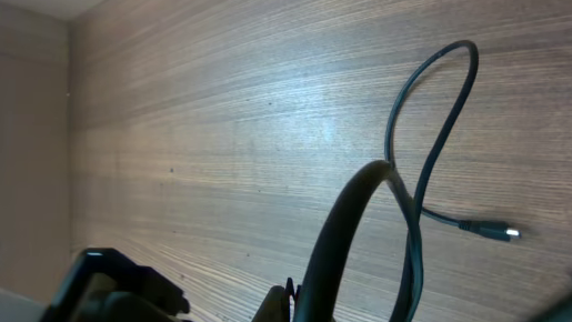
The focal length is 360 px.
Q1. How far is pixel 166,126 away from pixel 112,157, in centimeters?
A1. 21.2 cm.

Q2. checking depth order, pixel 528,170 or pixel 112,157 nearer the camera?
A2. Pixel 528,170.

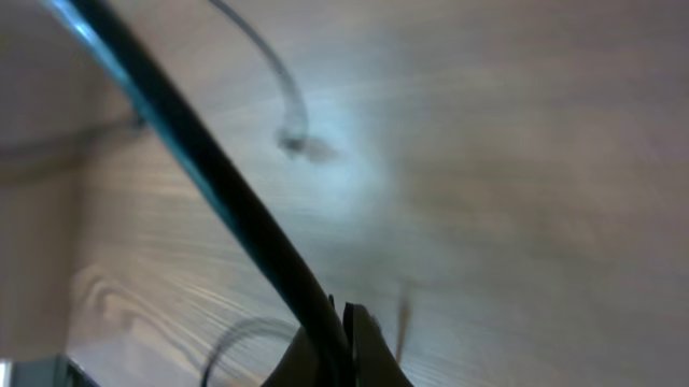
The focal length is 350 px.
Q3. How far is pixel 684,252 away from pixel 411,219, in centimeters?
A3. 19.1 cm.

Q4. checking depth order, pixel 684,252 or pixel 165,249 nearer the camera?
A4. Pixel 684,252.

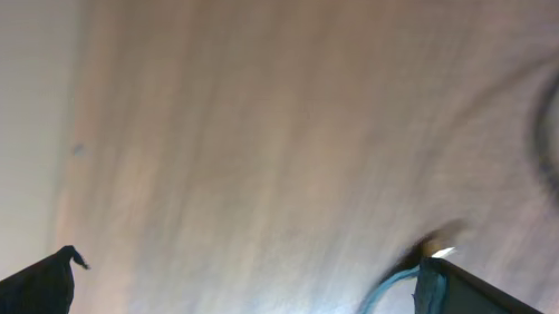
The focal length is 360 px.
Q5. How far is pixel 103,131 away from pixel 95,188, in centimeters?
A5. 7.1 cm.

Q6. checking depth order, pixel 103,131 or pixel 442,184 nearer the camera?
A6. Pixel 442,184.

